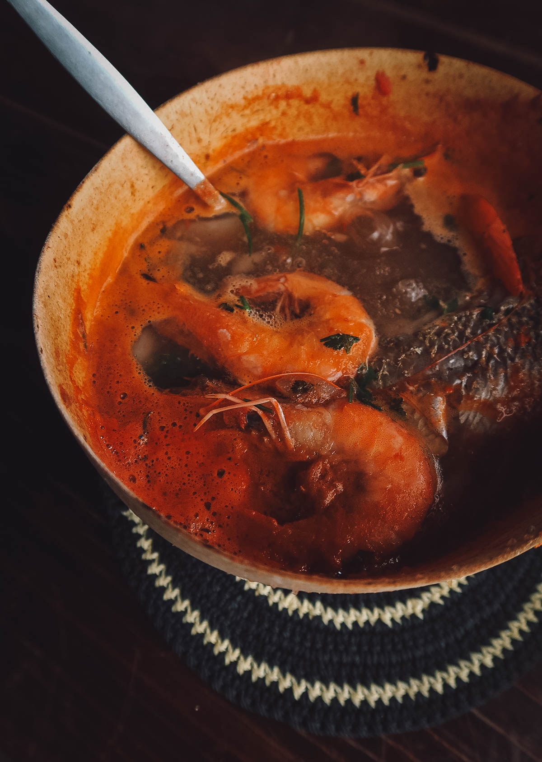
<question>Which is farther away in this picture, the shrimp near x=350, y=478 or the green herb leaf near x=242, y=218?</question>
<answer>green herb leaf</answer>
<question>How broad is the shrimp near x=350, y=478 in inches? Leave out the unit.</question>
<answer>2.3</answer>
